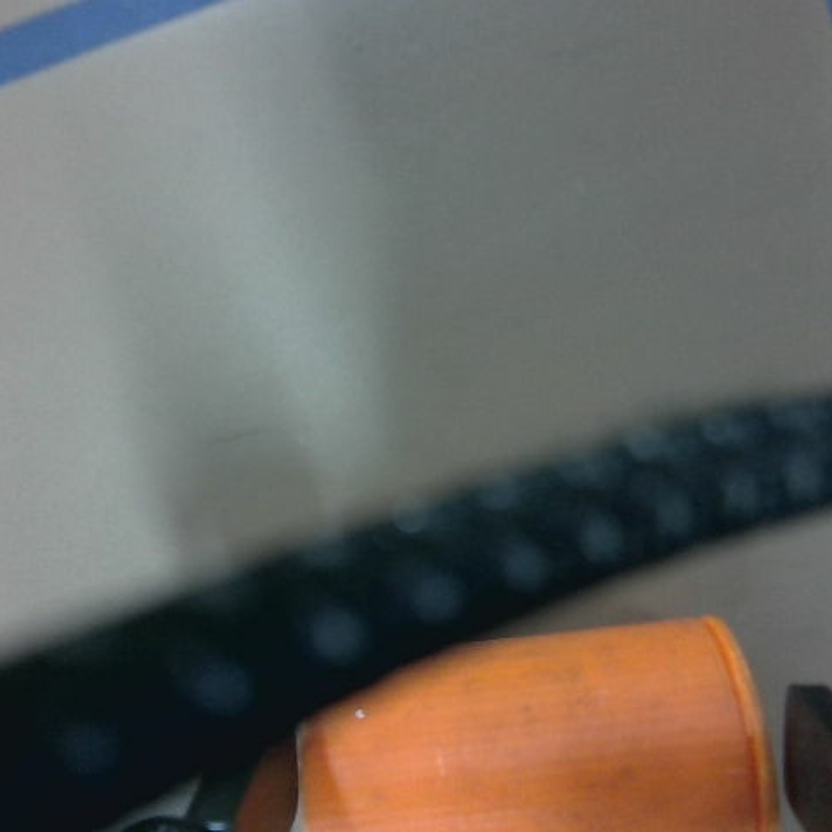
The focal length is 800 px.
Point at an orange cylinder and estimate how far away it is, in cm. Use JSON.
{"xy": [611, 728], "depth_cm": 13.8}
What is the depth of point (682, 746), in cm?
13.6
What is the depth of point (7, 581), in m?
0.175
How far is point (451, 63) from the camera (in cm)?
15.8
